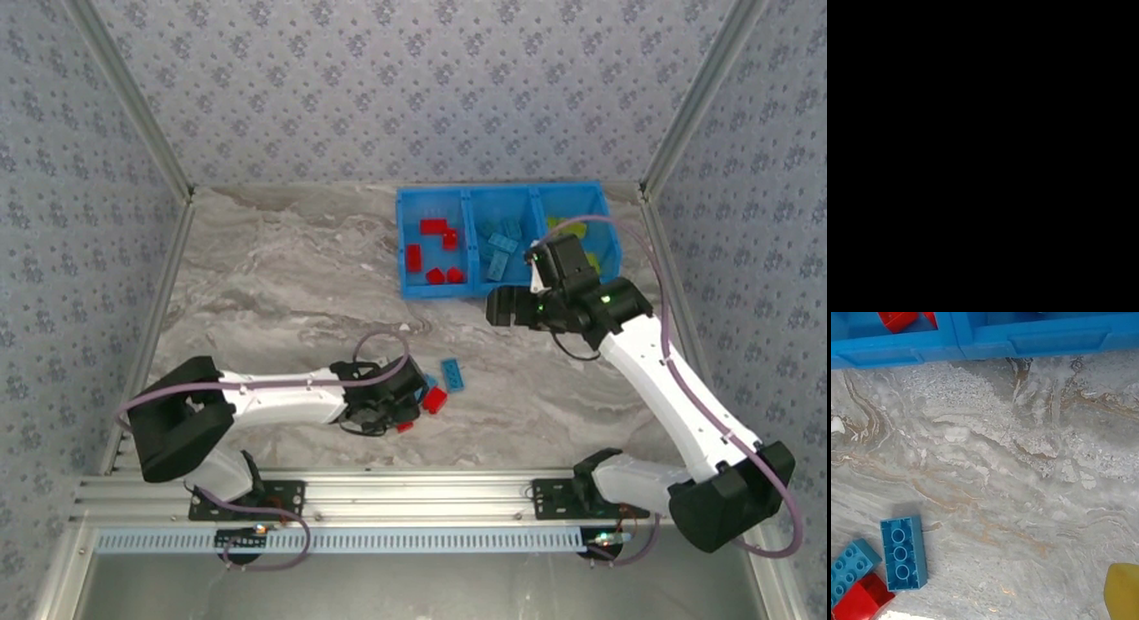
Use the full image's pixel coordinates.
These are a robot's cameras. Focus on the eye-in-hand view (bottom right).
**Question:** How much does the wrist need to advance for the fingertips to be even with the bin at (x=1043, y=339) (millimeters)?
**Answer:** 194

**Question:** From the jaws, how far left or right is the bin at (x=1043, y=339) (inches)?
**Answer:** 2.5 to the right

